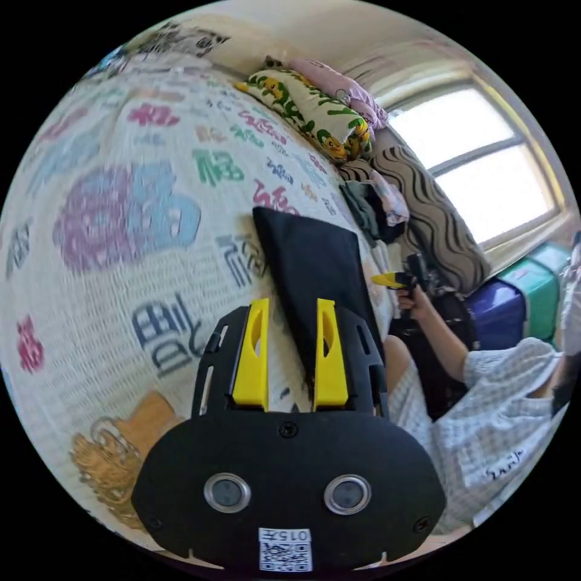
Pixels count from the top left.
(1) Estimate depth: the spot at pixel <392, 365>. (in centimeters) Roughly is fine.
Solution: ~46 cm
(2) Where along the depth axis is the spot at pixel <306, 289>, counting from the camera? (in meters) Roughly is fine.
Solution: ~0.26 m
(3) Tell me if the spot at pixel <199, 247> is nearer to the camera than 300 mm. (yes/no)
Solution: yes
